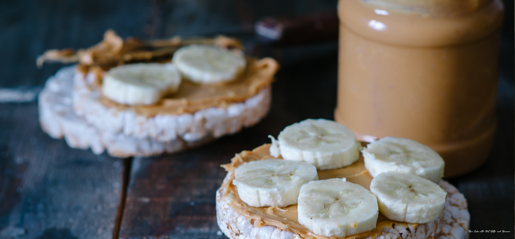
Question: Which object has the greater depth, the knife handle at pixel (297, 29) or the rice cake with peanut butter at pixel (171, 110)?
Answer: knife handle

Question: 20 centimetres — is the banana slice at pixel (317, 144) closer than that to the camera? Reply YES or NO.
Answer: NO.

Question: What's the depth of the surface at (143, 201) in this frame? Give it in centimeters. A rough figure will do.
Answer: 31

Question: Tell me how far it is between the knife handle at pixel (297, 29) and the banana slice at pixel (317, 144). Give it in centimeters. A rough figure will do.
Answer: 13

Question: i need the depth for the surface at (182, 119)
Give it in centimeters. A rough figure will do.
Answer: 32

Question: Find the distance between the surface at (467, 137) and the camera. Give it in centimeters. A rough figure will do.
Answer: 31

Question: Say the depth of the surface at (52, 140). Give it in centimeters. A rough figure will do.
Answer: 35

